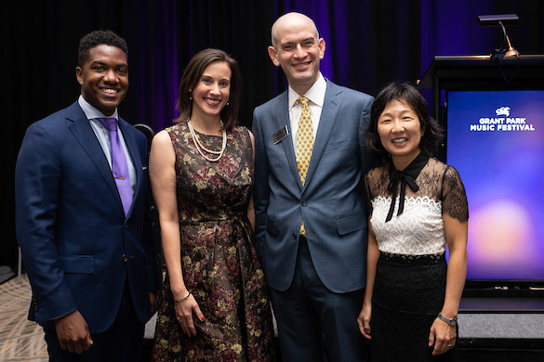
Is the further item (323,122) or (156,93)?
(156,93)

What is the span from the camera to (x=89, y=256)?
5.01 feet

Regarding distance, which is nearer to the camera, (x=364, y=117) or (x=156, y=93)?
(x=364, y=117)

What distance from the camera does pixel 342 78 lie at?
13.1ft

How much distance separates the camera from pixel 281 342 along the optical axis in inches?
73.0

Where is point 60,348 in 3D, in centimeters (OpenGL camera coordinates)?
(-77, -61, -152)

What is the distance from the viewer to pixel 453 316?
4.94ft

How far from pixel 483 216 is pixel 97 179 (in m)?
2.31

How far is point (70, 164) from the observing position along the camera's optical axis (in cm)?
150

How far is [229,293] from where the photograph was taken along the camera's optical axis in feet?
5.64

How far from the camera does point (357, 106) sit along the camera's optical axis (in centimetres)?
180

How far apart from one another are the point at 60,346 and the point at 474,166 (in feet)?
8.03

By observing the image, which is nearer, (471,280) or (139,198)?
(139,198)

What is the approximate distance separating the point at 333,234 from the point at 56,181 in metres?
1.07

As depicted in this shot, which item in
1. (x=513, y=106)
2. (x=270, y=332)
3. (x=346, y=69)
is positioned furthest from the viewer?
(x=346, y=69)

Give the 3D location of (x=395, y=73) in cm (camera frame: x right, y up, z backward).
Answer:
(116, 100, -391)

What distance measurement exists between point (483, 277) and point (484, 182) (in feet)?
2.07

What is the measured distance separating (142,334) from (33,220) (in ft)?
2.28

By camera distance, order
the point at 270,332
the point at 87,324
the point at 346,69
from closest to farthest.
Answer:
the point at 87,324 → the point at 270,332 → the point at 346,69

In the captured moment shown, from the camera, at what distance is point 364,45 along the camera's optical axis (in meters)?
3.94

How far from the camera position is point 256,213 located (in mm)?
1966

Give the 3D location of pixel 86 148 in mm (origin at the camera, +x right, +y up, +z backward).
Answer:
(-682, 122, -1547)

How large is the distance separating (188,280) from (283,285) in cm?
40
